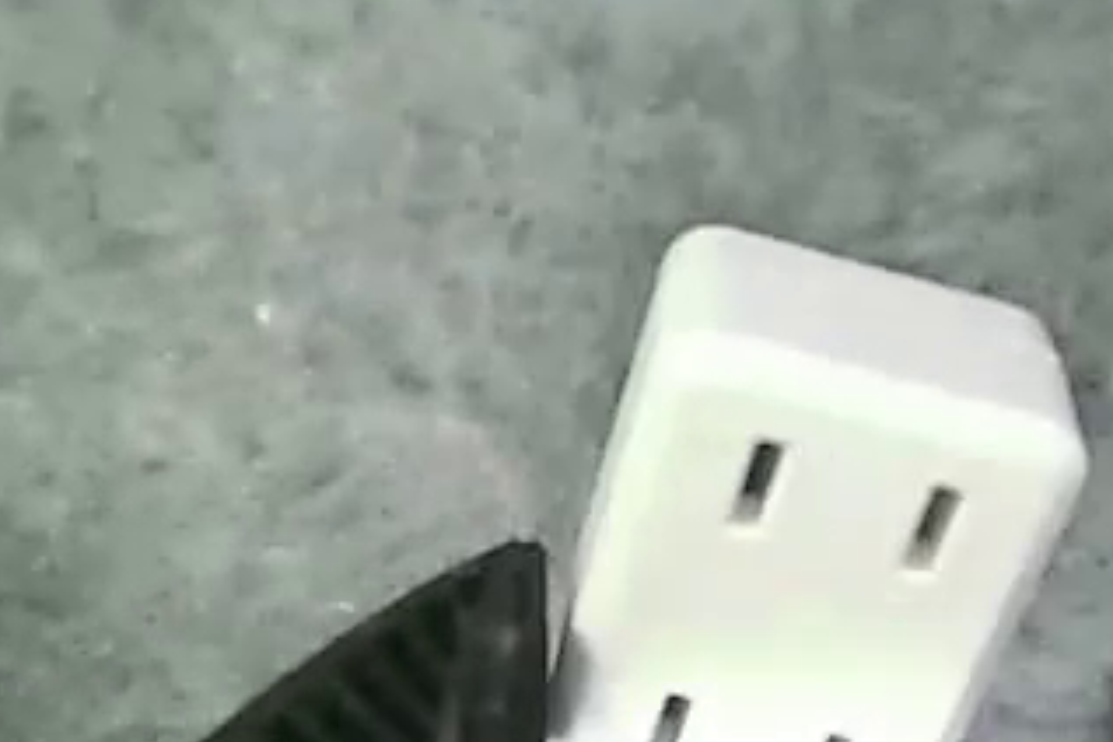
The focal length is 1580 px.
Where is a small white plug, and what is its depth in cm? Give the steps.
Location: (845, 467)
Edges: (582, 536), (996, 652)
Apparent span = sqrt((996 - 582)**2 + (652 - 536)**2) = 430 px
True span ~ 3.1 cm
Distance from the camera = focal length * true span / apparent span = 1580 * 3.1 / 430 = 11.4 cm
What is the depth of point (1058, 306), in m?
0.129
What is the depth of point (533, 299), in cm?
13.3
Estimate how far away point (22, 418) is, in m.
0.139
